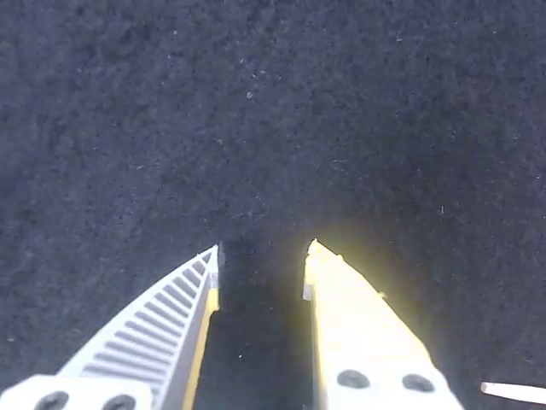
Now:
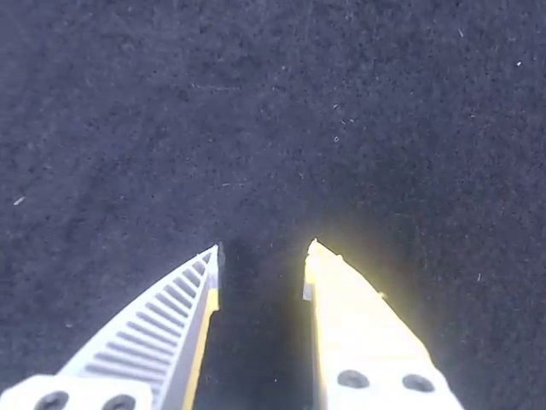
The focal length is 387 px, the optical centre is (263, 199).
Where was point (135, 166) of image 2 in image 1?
[41, 167]
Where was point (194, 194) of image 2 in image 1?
[110, 183]
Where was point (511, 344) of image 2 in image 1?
[493, 274]
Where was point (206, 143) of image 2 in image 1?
[111, 128]
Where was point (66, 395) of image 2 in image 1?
on the gripper
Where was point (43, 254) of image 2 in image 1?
out of view
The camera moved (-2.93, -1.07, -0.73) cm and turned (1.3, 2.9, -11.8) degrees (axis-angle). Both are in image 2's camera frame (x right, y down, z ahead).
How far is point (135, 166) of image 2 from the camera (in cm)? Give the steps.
Same point in image 1: (41, 167)
Lens distortion: small
Without the rotation = (41, 167) rotated by (-1.3, -2.9, 11.8) degrees = (26, 127)
Shift in x = 26 − 135 = -109 px
Pixels from centre = 26 − 263 = -237 px
Depth = (focal length × move right − pixels from centre × move ahead) ÷ shift = (387 × (-2.93) − (-237) × (-0.73)) ÷ (-109) = (-1133.91 − 173.01) ÷ (-109) = -1306.92 ÷ (-109) = 12.0 cm
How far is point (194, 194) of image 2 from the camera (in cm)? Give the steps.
Same point in image 1: (110, 183)
Lens distortion: small
Without the rotation = (110, 183) rotated by (-1.3, -2.9, 11.8) degrees = (93, 158)
Shift in x = 93 − 194 = -101 px
Pixels from centre = 93 − 263 = -170 px
Depth = (focal length × move right − pixels from centre × move ahead) ÷ shift = (387 × (-2.93) − (-170) × (-0.73)) ÷ (-101) = (-1133.91 − 124.1) ÷ (-101) = -1258.01 ÷ (-101) = 12.5 cm
